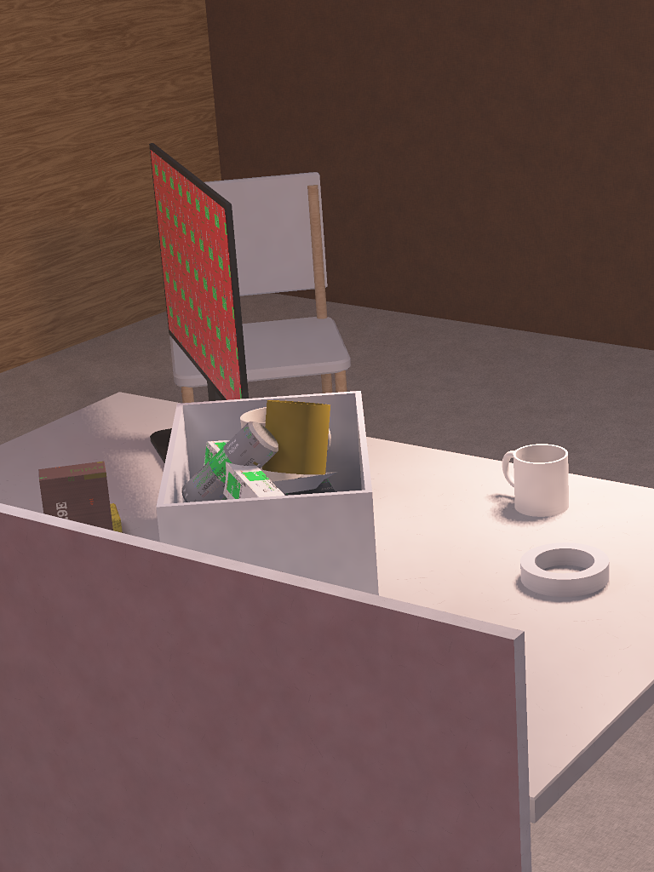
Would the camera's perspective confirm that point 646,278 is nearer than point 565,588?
No

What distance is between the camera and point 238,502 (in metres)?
2.03

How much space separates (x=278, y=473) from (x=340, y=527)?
10.91 inches

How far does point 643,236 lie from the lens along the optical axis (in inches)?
214.23

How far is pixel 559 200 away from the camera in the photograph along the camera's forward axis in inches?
220.30

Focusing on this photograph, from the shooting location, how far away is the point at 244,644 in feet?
5.88

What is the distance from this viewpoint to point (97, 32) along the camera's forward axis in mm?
5895

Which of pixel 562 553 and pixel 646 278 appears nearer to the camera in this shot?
pixel 562 553

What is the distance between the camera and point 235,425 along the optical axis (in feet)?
7.84

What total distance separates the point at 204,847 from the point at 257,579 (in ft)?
1.25

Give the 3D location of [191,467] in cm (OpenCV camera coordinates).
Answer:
(-19.4, 4.6, 240.9)

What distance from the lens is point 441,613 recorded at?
1.64 meters

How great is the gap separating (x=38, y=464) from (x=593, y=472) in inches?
88.53

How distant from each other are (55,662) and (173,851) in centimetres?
26.0

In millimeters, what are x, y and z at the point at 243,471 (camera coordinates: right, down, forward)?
(-105, 45, 2134)

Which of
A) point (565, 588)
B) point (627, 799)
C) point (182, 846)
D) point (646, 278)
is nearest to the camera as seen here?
point (182, 846)

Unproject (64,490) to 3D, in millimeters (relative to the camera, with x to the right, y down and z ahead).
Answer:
(-338, 71, 2175)

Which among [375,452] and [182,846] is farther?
[375,452]

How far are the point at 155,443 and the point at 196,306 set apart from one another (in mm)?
244

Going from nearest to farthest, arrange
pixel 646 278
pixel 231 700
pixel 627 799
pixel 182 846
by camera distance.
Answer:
1. pixel 231 700
2. pixel 182 846
3. pixel 627 799
4. pixel 646 278

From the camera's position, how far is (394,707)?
5.557 ft

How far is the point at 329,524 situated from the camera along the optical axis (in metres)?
2.04

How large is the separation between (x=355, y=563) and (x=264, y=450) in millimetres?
198
